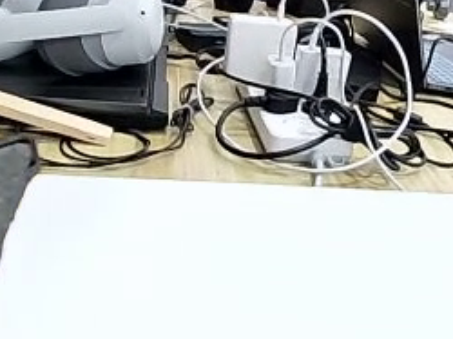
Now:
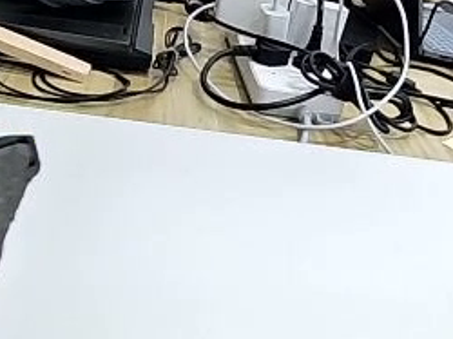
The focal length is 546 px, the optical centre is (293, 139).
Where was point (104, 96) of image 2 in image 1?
[127, 158]
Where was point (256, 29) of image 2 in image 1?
[264, 80]
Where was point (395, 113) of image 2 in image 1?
[404, 149]
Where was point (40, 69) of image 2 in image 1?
[66, 137]
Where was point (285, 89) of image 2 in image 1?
[296, 136]
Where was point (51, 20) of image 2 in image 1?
[74, 89]
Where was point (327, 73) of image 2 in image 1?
[335, 117]
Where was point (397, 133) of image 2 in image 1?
[408, 169]
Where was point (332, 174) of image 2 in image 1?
[347, 216]
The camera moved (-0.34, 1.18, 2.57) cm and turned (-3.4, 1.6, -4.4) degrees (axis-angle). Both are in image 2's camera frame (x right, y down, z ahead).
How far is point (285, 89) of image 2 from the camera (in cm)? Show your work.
Same point in image 1: (296, 136)
Lens distortion: small
Corrected for the turn = (296, 136) rotated by (3.4, -1.6, 4.4) degrees = (282, 103)
Disparity in y = 103 - 89 = 14 px
Pixels from centre = 103 - 139 = -36 px
Depth = (focal length × move down - pixels from centre × move ahead) / disparity = (546 × 1.18 - (-36) × 2.57) / 14 = (644.28 - (-92.52)) / 14 = 736.8 / 14 = 52.6 cm
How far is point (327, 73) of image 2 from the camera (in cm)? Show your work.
Same point in image 1: (335, 117)
Lens distortion: small
Corrected for the turn = (335, 117) rotated by (3.4, -1.6, 4.4) degrees = (323, 87)
Disparity in y = 87 - 73 = 14 px
Pixels from centre = 87 - 139 = -52 px
Depth = (focal length × move down - pixels from centre × move ahead) / disparity = (546 × 1.18 - (-52) × 2.57) / 14 = (644.28 - (-133.64)) / 14 = 777.92 / 14 = 55.6 cm
